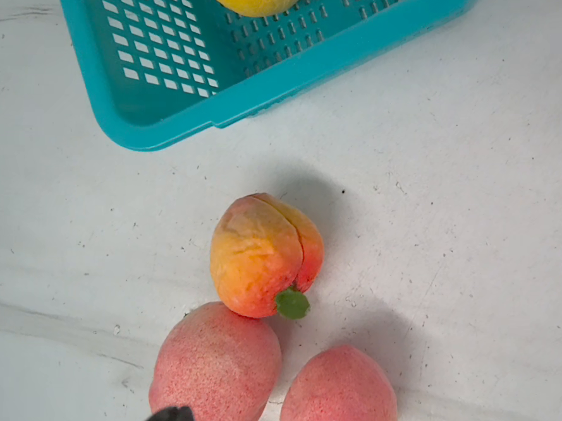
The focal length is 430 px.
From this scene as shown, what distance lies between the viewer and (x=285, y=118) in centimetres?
33.0

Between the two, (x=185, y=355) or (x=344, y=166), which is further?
(x=344, y=166)

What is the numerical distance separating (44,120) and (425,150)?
322 mm

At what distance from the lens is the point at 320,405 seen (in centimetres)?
24.6

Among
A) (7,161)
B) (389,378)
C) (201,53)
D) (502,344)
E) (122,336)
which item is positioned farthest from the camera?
(7,161)

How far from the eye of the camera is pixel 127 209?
38.2cm

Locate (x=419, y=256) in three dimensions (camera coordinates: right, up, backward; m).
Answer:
(0.096, -0.030, -0.285)

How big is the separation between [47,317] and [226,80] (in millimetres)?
233

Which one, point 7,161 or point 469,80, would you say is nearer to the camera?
point 469,80

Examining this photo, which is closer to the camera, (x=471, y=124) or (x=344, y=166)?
(x=471, y=124)

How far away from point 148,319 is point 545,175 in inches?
12.31

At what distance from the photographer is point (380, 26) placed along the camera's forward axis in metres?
0.198

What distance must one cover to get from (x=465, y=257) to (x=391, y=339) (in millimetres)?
75

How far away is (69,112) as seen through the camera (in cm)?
40.9

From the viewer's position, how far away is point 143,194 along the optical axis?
1.235 feet

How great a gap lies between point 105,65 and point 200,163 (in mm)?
110

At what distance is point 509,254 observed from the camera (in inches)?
10.21

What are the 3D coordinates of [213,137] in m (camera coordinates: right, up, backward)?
(-0.048, 0.053, -0.354)

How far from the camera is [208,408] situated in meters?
0.267

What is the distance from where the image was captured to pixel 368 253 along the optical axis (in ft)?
0.984

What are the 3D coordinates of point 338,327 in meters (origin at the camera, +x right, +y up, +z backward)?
(0.043, -0.078, -0.307)

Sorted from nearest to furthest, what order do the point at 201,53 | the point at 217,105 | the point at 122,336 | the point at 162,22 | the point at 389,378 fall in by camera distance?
1. the point at 217,105
2. the point at 389,378
3. the point at 162,22
4. the point at 201,53
5. the point at 122,336

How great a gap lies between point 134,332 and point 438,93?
0.288 m
